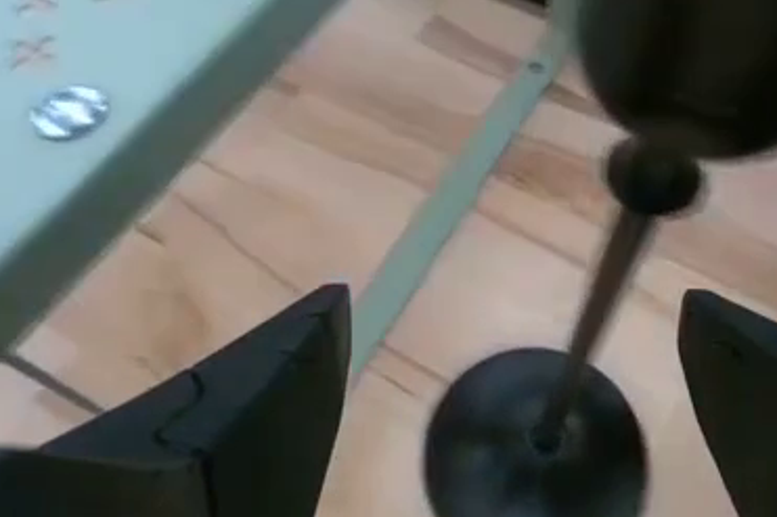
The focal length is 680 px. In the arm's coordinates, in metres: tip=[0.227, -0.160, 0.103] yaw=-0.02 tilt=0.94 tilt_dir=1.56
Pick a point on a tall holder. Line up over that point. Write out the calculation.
Tall holder: at (533, 455)
Spot straight below the gripper: (490, 469)
Error right in the image ≈ 0.013 m
Error up in the image ≈ 0.004 m
Image right, in the arm's axes = (cos(yaw), sin(yaw)) = (cos(-0.02), sin(-0.02)) = (1.000, -0.020)
Image up, in the arm's axes = (-sin(yaw), cos(yaw)) = (0.020, 1.000)
Move = error right * image right + error up * image up = 0.013 * (1.000, -0.020) + 0.004 * (0.020, 1.000) = (0.013, 0.004) m
Goal = tip + move = (0.227, -0.160) + (0.013, 0.004) = (0.240, -0.156) m
Length of the move = sqrt(0.013^2 + 0.004^2) = 0.014 m
Lined up before the move (within 0.02 m)? 0.014 < 0.02, so yes
